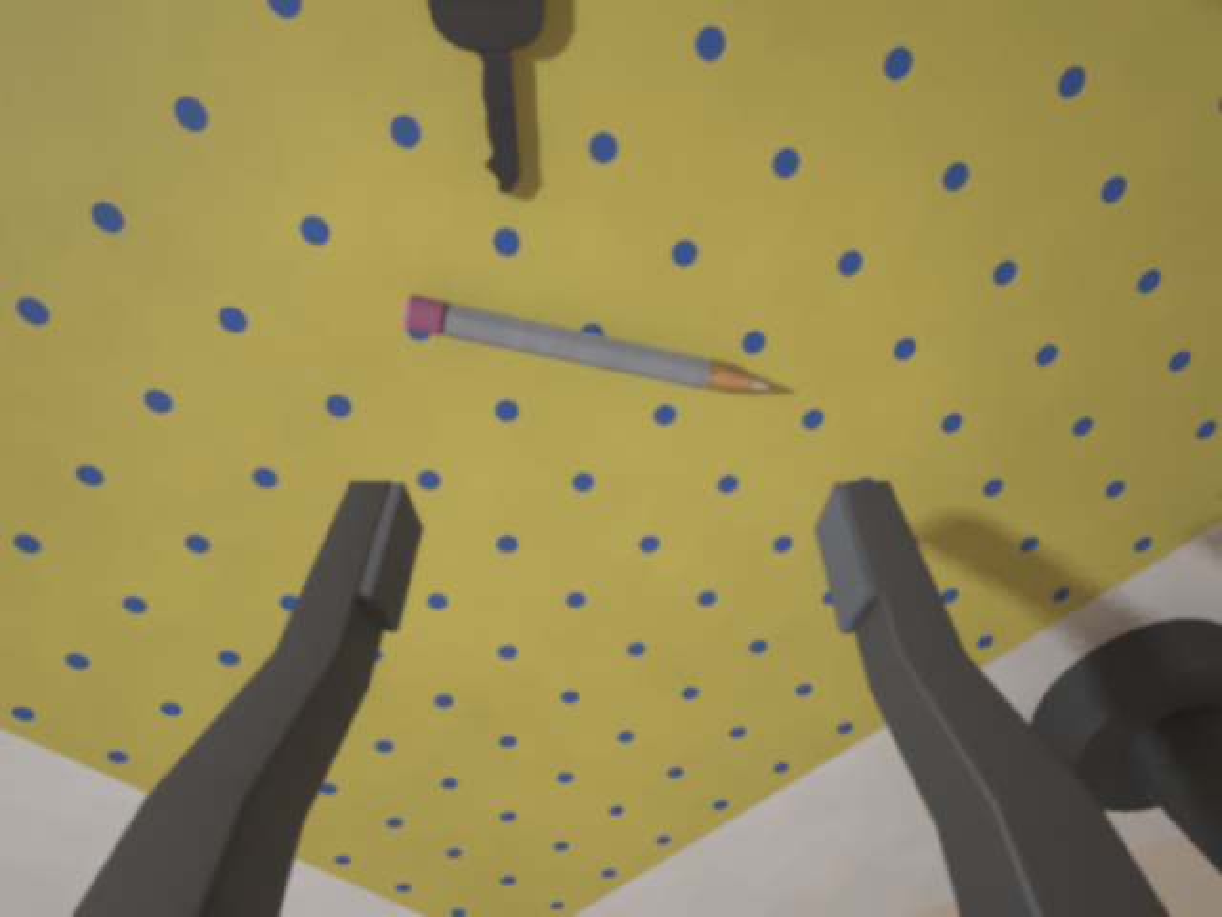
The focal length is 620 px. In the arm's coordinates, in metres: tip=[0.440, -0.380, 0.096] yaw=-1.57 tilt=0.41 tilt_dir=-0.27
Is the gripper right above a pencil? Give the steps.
Pencil: pixel (568, 344)
Where the gripper would land: (587, 365)
Gap right in the image ≈ -0.005 m
Gap up in the image ≈ 0.008 m
Image right, in the arm's axes = (cos(yaw), sin(yaw)) = (cos(-1.57), sin(-1.57)) = (0.001, -1.000)
Image up, in the arm's axes = (-sin(yaw), cos(yaw)) = (1.000, 0.001)
Move = gap right × image right + gap up × image up = -0.005 × (0.001, -1.000) + 0.008 × (1.000, 0.001) = (0.008, 0.005) m
Target = tip + move = (0.440, -0.380) + (0.008, 0.005) = (0.448, -0.375) m
Length of the move = √(0.008² + 0.005²) = 0.009 m
Lined up (within 0.02 m)? 0.009 < 0.02, so yes
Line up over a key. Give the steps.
Key: pixel (493, 48)
Where the gripper would land: (587, 365)
Gap right in the image ≈ -0.018 m
Gap up in the image ≈ 0.070 m
Image right, in the arm's axes = (cos(yaw), sin(yaw)) = (cos(-1.57), sin(-1.57)) = (0.001, -1.000)
Image up, in the arm's axes = (-sin(yaw), cos(yaw)) = (1.000, 0.001)
Move = gap right × image right + gap up × image up = -0.018 × (0.001, -1.000) + 0.070 × (1.000, 0.001) = (0.070, 0.018) m
Target = tip + move = (0.440, -0.380) + (0.070, 0.018) = (0.510, -0.362) m
Length of the move = √(0.070² + 0.018²) = 0.072 m
Lined up before the move (within 0.02 m)? 0.072 ≥ 0.02, so no
